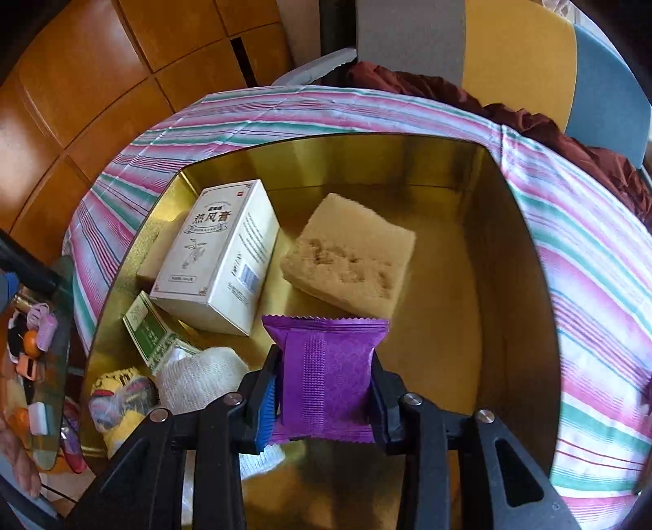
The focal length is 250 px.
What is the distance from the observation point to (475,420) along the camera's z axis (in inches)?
2.50

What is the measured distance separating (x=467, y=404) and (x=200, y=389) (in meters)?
0.145

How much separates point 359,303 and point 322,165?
0.418 feet

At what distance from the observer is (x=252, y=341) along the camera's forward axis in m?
0.161

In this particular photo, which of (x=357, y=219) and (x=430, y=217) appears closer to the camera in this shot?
(x=357, y=219)

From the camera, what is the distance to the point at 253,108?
36.3cm

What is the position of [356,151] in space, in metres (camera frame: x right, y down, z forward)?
(0.029, -0.105, 0.176)

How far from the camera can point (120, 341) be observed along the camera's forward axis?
149 mm

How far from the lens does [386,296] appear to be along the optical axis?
13.2 centimetres

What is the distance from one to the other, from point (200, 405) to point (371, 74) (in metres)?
0.526

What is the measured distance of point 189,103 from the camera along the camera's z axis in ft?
2.169

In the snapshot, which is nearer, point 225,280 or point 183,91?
point 225,280

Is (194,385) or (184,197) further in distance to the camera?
(184,197)

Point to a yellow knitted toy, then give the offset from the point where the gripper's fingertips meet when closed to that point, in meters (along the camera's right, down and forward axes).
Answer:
(118, 391), offset (-0.133, 0.033, -0.017)

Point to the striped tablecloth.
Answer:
(591, 261)

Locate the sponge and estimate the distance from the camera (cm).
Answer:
(351, 257), 13.9 cm

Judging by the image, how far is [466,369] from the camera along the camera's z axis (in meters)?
0.126

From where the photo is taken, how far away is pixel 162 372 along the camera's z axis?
110 mm

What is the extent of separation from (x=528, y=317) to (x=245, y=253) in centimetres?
17.0

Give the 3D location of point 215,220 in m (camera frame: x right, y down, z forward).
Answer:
(-0.068, -0.042, 0.148)
